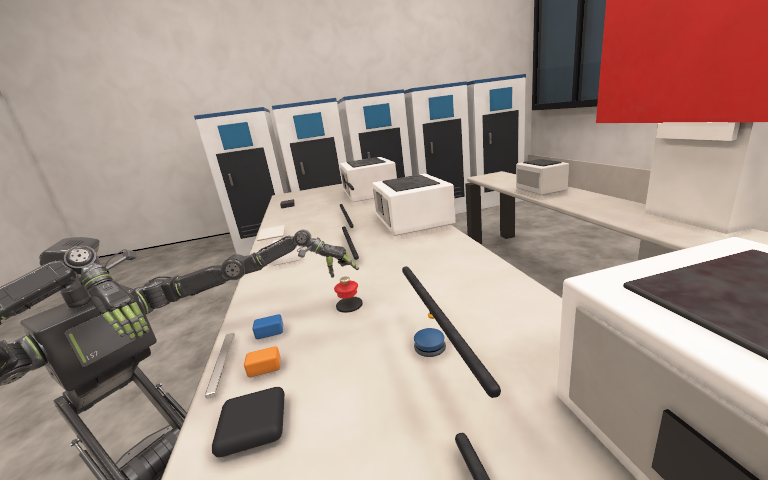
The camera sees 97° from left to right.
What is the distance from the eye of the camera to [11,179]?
4407mm

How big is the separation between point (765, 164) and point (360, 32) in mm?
5137

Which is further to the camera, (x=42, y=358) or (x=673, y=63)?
(x=673, y=63)

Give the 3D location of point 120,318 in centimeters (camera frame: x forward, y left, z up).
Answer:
(87.2, 68.0, -20.2)

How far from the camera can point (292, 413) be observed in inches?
38.62

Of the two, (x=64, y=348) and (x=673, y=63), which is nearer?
(x=64, y=348)

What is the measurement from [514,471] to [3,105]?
6.95 metres

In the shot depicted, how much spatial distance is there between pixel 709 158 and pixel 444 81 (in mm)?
4728

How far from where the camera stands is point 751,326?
0.56m

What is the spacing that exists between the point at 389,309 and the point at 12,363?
3.858 feet

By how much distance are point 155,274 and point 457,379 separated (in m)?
4.57

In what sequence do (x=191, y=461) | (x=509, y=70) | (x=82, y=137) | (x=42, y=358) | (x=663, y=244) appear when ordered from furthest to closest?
(x=509, y=70)
(x=82, y=137)
(x=663, y=244)
(x=42, y=358)
(x=191, y=461)

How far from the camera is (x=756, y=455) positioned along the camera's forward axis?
46.4 cm

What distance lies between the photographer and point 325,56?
5.26 m

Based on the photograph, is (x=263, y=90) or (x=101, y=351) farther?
(x=263, y=90)

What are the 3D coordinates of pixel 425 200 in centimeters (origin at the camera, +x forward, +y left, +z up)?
(223.5, -27.4, 26.1)

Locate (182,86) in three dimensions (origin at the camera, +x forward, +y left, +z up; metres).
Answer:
(4.960, 2.954, 2.251)

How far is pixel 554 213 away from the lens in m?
4.55

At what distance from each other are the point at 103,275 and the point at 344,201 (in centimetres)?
257.2

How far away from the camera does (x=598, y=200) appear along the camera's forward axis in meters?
2.45

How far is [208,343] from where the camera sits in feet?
8.96

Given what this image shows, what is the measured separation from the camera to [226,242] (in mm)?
5233

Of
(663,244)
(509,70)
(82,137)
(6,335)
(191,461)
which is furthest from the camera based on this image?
(509,70)
